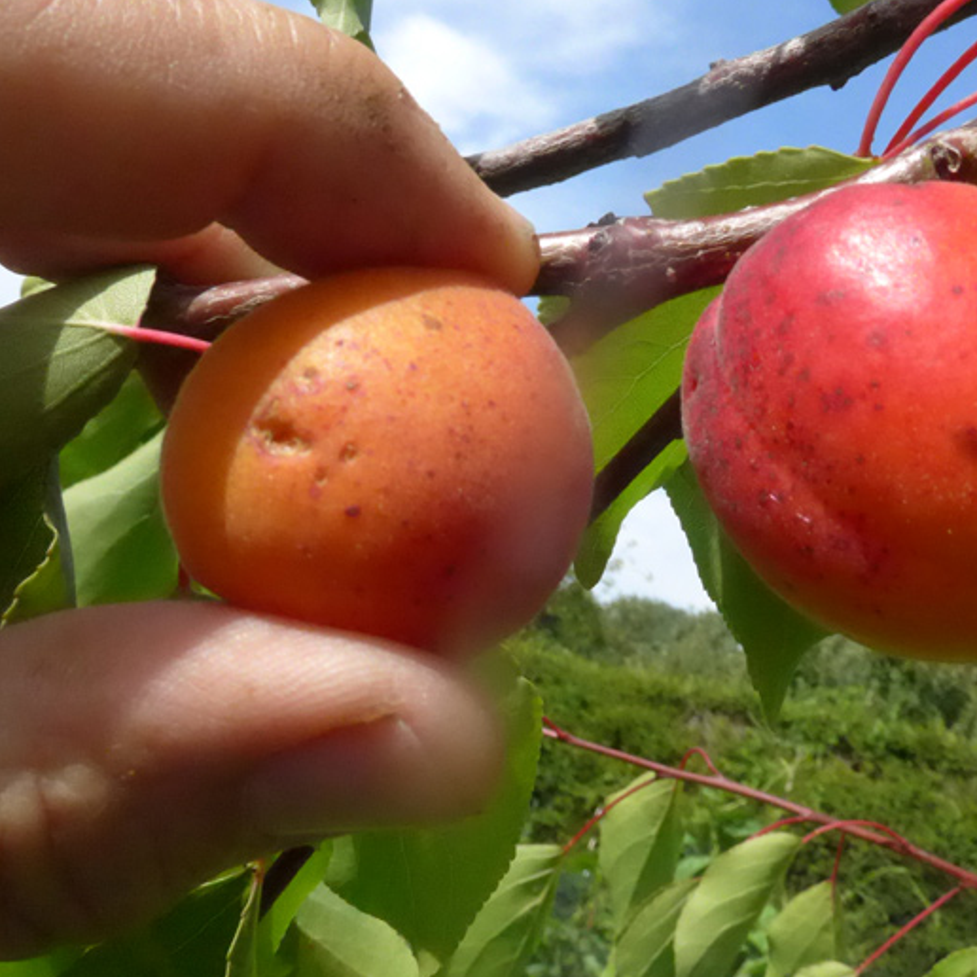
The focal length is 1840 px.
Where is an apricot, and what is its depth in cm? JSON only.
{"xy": [921, 421], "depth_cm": 16.6}
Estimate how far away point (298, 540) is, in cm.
16.6
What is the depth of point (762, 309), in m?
0.175
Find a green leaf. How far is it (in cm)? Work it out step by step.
Location: (457, 851)
Opposite edges: (392, 926), (540, 707)
Size in the image = √((540 − 392)² + (926 − 707)²) = 264 px
Actual size ≈ 3.3 cm
Distance = focal length × actual size / size in the image = 1840 × 3.3 / 264 = 23.0 cm
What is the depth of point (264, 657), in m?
0.165
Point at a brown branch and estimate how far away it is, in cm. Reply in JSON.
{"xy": [974, 150], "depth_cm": 19.3}
